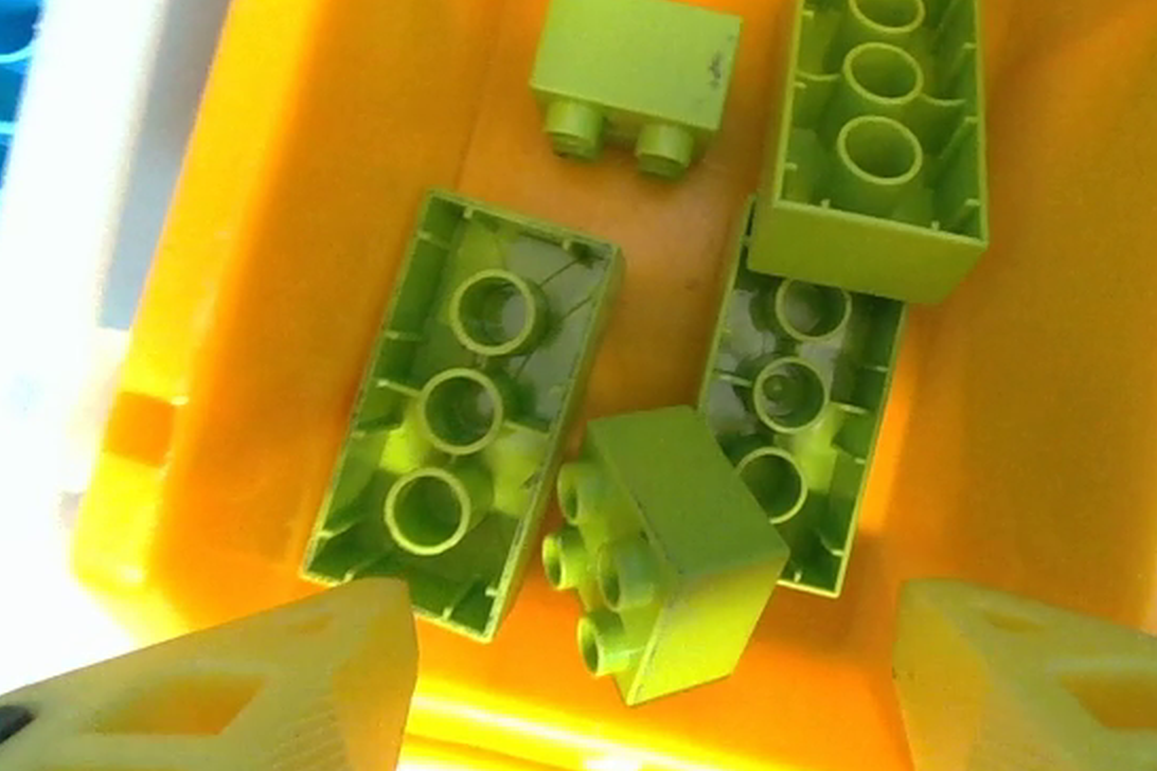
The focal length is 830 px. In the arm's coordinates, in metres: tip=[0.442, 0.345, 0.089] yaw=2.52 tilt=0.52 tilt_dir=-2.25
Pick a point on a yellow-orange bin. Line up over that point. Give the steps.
Yellow-orange bin: at (1105, 113)
Where the gripper would land: (647, 572)
Error right in the image: about 0.070 m
Error up in the image: about 0.066 m
Image right, in the arm's axes = (cos(yaw), sin(yaw)) = (cos(2.52), sin(2.52)) = (-0.813, 0.582)
Image up, in the arm's axes = (-sin(yaw), cos(yaw)) = (-0.582, -0.813)
Move = error right * image right + error up * image up = 0.070 * (-0.813, 0.582) + 0.066 * (-0.582, -0.813) = (-0.095, -0.013) m
Goal = tip + move = (0.442, 0.345) + (-0.095, -0.013) = (0.347, 0.332) m
Length of the move = sqrt((-0.095)^2 + (-0.013)^2) = 0.096 m
Lined up to begin with (within 0.02 m)? 0.096 >= 0.02, so no
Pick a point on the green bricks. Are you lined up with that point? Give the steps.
Green bricks: at (871, 113)
Where the gripper would land: (647, 572)
Error right in the image: about 0.036 m
Error up in the image: about 0.068 m
Image right, in the arm's axes = (cos(yaw), sin(yaw)) = (cos(2.52), sin(2.52)) = (-0.813, 0.582)
Image up, in the arm's axes = (-sin(yaw), cos(yaw)) = (-0.582, -0.813)
Move = error right * image right + error up * image up = 0.036 * (-0.813, 0.582) + 0.068 * (-0.582, -0.813) = (-0.069, -0.034) m
Goal = tip + move = (0.442, 0.345) + (-0.069, -0.034) = (0.373, 0.311) m
Length of the move = sqrt((-0.069)^2 + (-0.034)^2) = 0.077 m
Lined up (within 0.02 m)? 0.077 >= 0.02, so no
